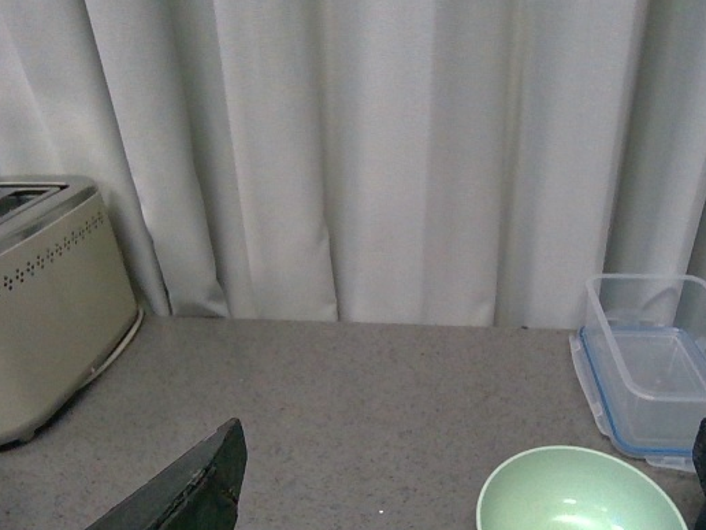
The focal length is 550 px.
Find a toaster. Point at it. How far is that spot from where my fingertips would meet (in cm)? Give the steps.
Where the fingertips would meet: at (457, 433), depth ≈ 10.0 cm
Toaster: at (56, 304), depth ≈ 52.2 cm
Ahead = object depth − fingertip depth = 52.2 − 10.0 = 42.2 cm
Right of the fingertips ≈ -35.4 cm
Down from the fingertips ≈ -2.9 cm
Straight-line distance = √(ahead² + right² + down²) = √(42.2² + (-35.4)² + (-2.9)²) = 55.2 cm
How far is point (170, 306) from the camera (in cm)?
68.6
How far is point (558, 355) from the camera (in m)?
0.612
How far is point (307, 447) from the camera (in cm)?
49.0
